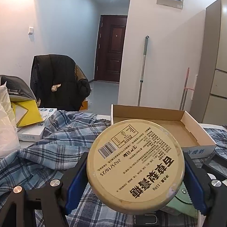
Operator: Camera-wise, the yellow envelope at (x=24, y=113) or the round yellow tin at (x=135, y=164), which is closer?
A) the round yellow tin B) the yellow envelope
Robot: A
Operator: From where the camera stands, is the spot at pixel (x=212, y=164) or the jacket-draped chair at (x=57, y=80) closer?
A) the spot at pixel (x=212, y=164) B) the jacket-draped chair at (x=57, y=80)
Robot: A
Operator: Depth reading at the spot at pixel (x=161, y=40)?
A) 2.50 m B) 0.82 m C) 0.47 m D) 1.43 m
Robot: D
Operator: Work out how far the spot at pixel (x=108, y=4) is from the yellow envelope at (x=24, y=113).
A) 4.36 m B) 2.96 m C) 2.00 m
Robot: A
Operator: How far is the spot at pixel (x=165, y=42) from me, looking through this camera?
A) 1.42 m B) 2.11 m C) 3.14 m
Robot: A
